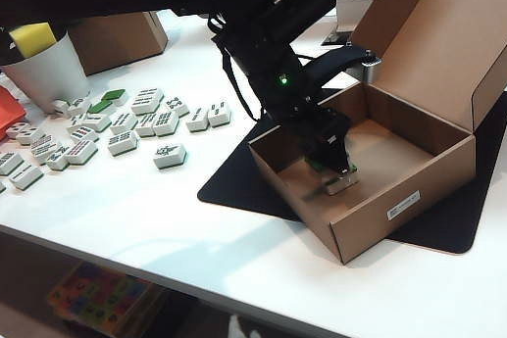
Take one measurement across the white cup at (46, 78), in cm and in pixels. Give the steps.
Physical size ≈ 12.9 cm
Edges: (22, 91), (79, 63)
Apparent size = √((79 - 22)² + (91 - 63)²) = 64 px
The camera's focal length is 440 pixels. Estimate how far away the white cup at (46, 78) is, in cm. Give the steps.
Depth = focal length · physical size / apparent size = 440 · 12.9 / 64 = 88.7 cm
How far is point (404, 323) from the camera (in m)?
0.400
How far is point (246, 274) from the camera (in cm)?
49.3
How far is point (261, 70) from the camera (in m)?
0.441
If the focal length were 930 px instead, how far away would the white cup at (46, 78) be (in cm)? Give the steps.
Depth = focal length · physical size / apparent size = 930 · 12.9 / 64 = 187.5 cm
